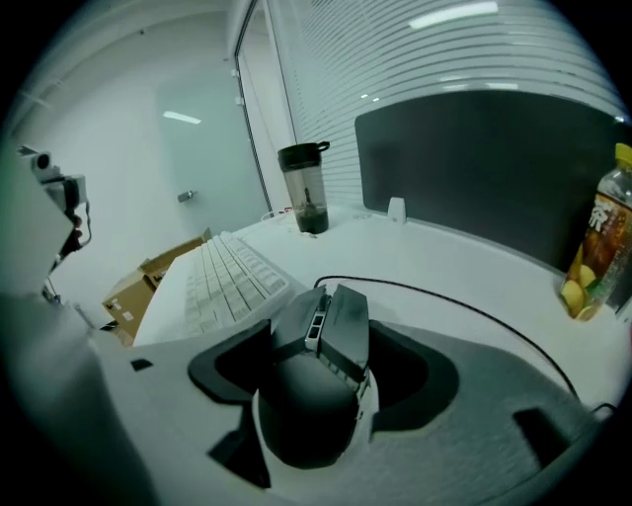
Input: Compute the depth of the computer mouse located at x=331, y=337 in camera coordinates. No need to be exact. Tell me briefly.
Output: Maybe 9 centimetres.
Input: What's the depth to point x=249, y=178? No need to be exact. Answer in a sentence.
Output: Point x=249, y=178 sits about 135 centimetres away.
Input: Where along the depth axis is point x=258, y=205, counting from the camera? No need to be exact. Tell me briefly.
Output: Maybe 149 centimetres.
Input: Check which of point x=332, y=220 and point x=205, y=171 is farther from the camera. Answer in a sentence.
Output: Point x=205, y=171 sits farther back.
Input: What distance separates point x=299, y=231 from the camera? No need to be exact. Answer in a sentence.
Output: I'd say 37 centimetres.
Input: Which is farther away in this picture, point x=310, y=349 or point x=241, y=127? Answer in a sentence.
Output: The more distant is point x=241, y=127.
Input: Measure the straight-line distance from the computer mouse located at x=331, y=337 to point x=258, y=205. No need to be exact. Tell me briefly.
Output: Looks like 162 centimetres.
